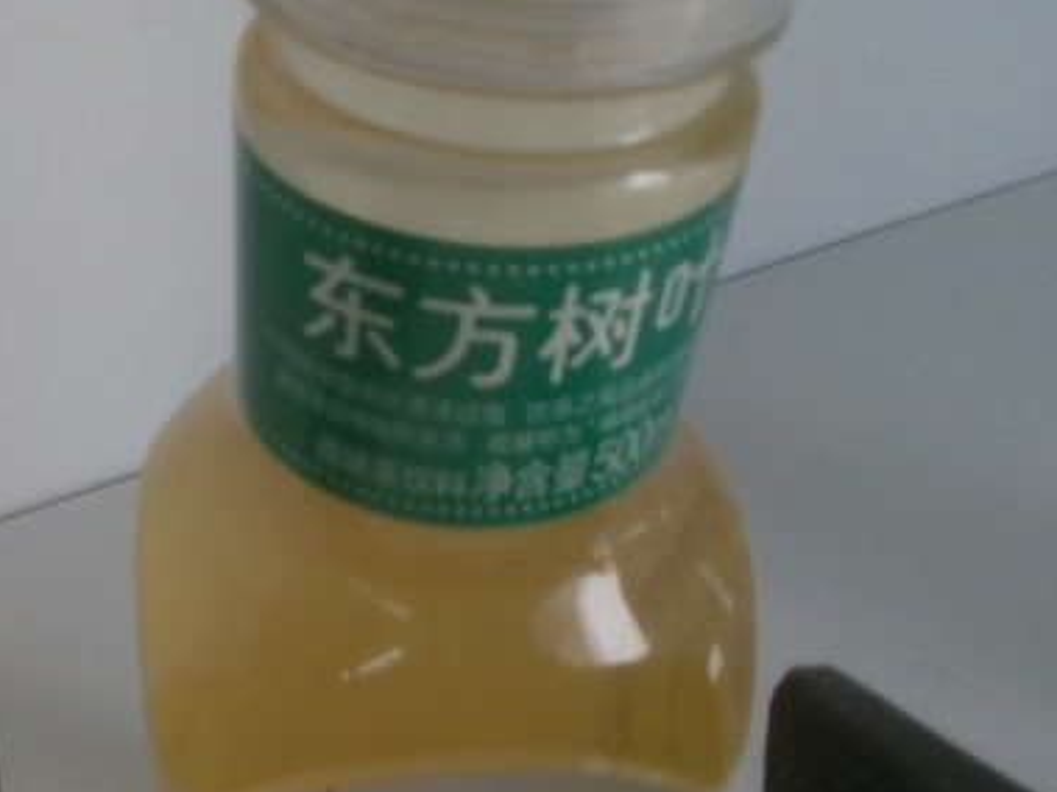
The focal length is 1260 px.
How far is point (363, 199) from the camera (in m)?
0.319
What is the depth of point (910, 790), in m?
0.092
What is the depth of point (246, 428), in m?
0.347
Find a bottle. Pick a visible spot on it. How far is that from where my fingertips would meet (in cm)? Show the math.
Where the fingertips would meet: pixel (402, 765), depth: about 11.9 cm
Bottle: pixel (444, 575), depth: about 30.2 cm
Forward = object depth - fingertip depth = 30.2 - 11.9 = 18.3 cm
Right of the fingertips: about 1.6 cm
Down from the fingertips: about -0.1 cm
Straight-line distance = sqrt(forward^2 + right^2 + down^2) = sqrt(18.3^2 + 1.6^2 + (-0.1)^2) = 18.4 cm
